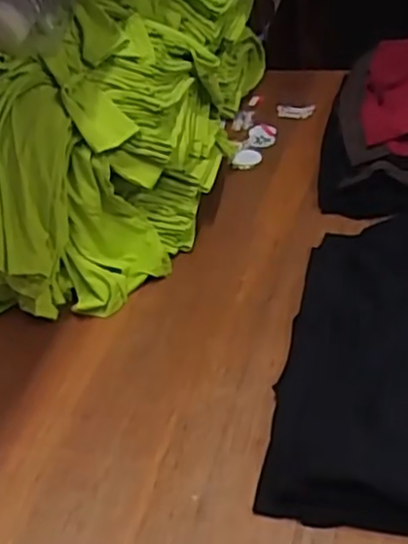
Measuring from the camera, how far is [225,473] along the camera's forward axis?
0.840m

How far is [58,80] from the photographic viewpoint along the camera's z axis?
1.027m

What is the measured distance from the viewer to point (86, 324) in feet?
3.460

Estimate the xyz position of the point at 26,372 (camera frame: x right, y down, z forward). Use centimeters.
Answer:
(-25.6, 14.5, 101.7)

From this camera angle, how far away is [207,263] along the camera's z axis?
114.7 centimetres

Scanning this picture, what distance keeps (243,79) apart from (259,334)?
74.3 centimetres

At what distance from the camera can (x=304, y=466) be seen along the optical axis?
2.480ft

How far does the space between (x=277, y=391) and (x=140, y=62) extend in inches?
20.94

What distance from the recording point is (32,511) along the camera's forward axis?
2.734ft

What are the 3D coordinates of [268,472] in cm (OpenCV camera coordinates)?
(7.2, 22.3, 77.2)

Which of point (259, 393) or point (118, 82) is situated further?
point (118, 82)

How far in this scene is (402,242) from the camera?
0.996 meters

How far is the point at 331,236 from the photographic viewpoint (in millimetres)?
1146

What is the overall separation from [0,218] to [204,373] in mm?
368

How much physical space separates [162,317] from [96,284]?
11.5 centimetres

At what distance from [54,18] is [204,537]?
30.17 inches

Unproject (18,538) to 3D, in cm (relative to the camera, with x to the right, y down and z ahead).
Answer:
(-21.0, 30.3, 80.1)

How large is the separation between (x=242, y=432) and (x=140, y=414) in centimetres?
13.9

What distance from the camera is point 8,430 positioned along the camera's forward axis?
0.954m

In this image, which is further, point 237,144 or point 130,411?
point 237,144

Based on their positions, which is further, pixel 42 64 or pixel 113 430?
pixel 42 64

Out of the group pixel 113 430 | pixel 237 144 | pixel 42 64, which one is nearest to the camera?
pixel 113 430

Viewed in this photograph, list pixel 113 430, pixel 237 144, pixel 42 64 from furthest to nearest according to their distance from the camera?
1. pixel 237 144
2. pixel 42 64
3. pixel 113 430
